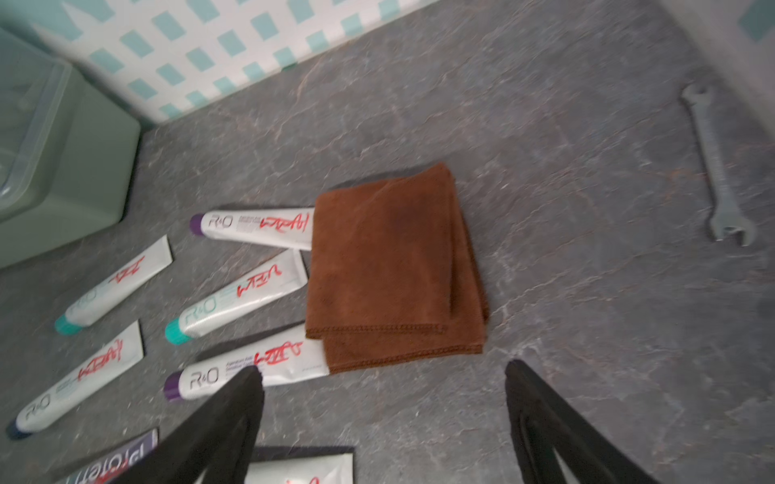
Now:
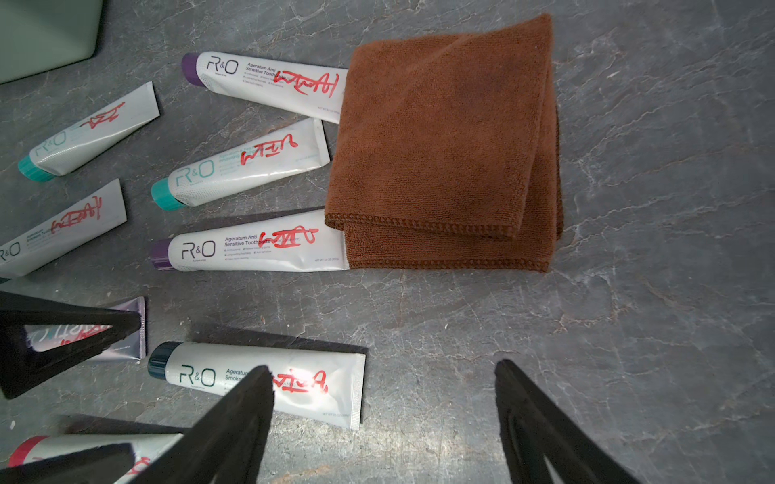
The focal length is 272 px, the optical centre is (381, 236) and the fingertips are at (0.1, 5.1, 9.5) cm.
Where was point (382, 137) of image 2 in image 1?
[342, 261]
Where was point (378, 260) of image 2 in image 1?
[351, 363]
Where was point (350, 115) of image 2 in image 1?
[318, 247]
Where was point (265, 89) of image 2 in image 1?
[254, 234]
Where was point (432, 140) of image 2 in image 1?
[379, 258]
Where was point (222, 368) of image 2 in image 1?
out of view
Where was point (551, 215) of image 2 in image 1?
[475, 305]
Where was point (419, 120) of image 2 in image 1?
[368, 245]
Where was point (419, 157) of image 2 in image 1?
[372, 273]
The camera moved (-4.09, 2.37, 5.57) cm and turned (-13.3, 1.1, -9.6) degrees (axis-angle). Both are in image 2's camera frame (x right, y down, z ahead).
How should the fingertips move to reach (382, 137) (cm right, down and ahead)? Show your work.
In image 1: (342, 261)
Lens distortion: small, but non-square pixels can throw off triangulation
Depth by eye ≈ 20.1 cm
Right of the camera ≈ 0.0 cm
Down from the camera ≈ -6.9 cm
From the fingertips = (right, down, depth) - fingertips = (0.0, -6.9, 20.1) - (0.1, 5.1, 9.5) = (-0.1, -12.0, 10.6) cm
Is that point where the fingertips would close? no
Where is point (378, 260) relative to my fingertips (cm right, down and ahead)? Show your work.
In image 1: (351, 363)
Lens distortion: small
Corrected for the turn = (351, 363) rotated by (13.3, -1.1, 9.6) degrees = (334, 286)
Disparity in x = 334 - 378 = -44 px
Pixels from centre = 334 - 381 = -47 px
Depth = (focal length · move right - pixels from centre · move ahead) / disparity = (272 · (-4.09) - (-47) · 5.57) / (-44) = (-1112.48 - (-261.79)) / (-44) = -850.69 / (-44) = 19.3 cm
Right of the camera = (x - centre x) · depth / focal length = (378 - 381) · 19.3 / 272 = -0.2 cm
Down from the camera = (y - centre y) · depth / focal length = (260 - 236) · 19.3 / 272 = 1.7 cm
From the fingertips = (right, down, depth) - fingertips = (-0.2, 1.7, 19.3) - (0.1, 5.1, 9.5) = (-0.3, -3.4, 9.8) cm
Is that point where the fingertips would close? no
